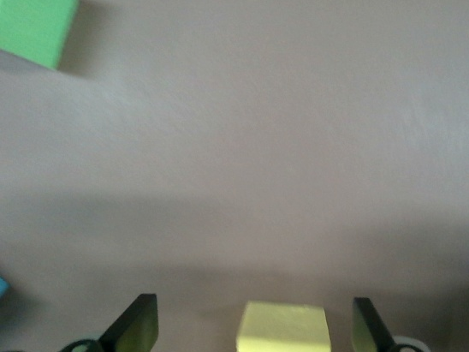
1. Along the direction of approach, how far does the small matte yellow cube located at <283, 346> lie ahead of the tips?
4.1 centimeters.
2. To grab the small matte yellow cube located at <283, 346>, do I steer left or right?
Right.
